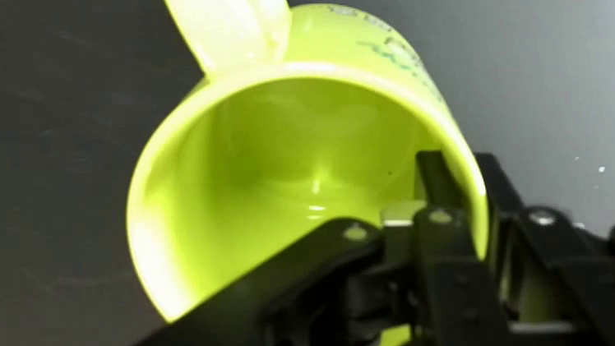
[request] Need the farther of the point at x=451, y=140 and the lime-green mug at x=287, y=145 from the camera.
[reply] the lime-green mug at x=287, y=145
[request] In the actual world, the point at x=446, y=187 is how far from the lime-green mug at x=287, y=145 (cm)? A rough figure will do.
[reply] about 9 cm
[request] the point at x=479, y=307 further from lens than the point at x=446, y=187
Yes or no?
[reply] no
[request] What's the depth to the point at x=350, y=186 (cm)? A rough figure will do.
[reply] about 22 cm
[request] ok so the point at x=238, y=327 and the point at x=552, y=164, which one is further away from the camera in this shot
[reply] the point at x=552, y=164
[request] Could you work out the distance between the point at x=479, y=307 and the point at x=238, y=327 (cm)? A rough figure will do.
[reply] about 4 cm
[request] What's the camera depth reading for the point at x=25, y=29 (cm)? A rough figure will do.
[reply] about 29 cm
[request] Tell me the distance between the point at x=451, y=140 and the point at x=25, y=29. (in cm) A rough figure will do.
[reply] about 23 cm
